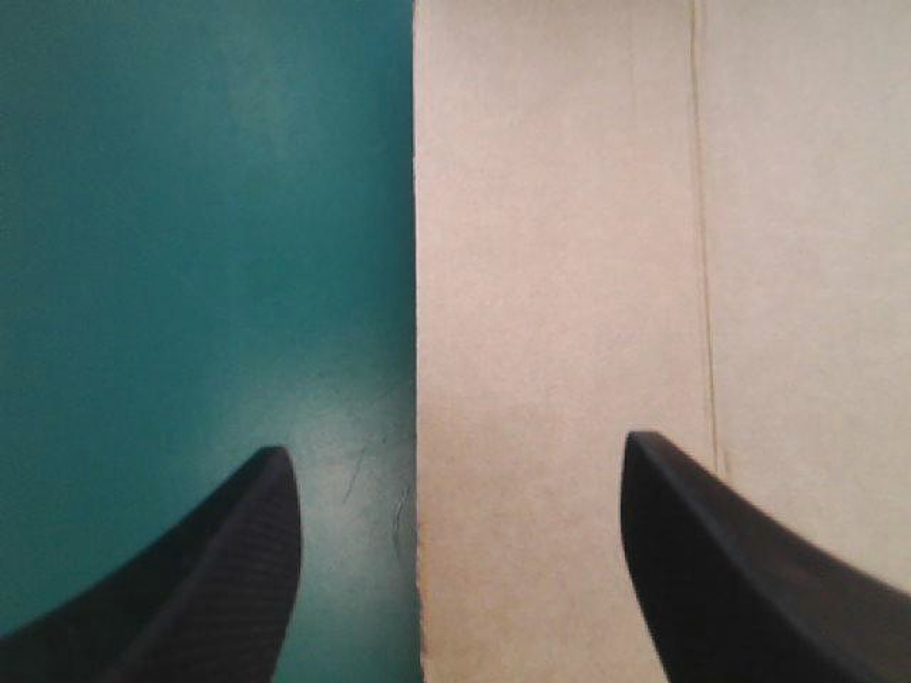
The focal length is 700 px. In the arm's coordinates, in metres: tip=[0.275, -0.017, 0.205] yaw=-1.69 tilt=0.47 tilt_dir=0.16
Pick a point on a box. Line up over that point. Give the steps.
Box: at (570, 214)
Going straight down, the gripper lands at: (507, 424)
Error right in the picture ≈ 0.025 m
Error up in the picture ≈ 0.077 m
Picture right, in the arm's axes = (cos(yaw), sin(yaw)) = (cos(-1.69), sin(-1.69)) = (-0.119, -0.993)
Picture up, in the arm's axes = (-sin(yaw), cos(yaw)) = (0.993, -0.119)
Move = error right · picture right + error up · picture up = 0.025 · (-0.119, -0.993) + 0.077 · (0.993, -0.119) = (0.073, -0.034) m
Target = tip + move = (0.275, -0.017) + (0.073, -0.034) = (0.348, -0.051) m
Distance to move = √(0.073² + (-0.034)²) = 0.081 m
Lined up to begin with (within 0.02 m)? 0.081 ≥ 0.02, so no
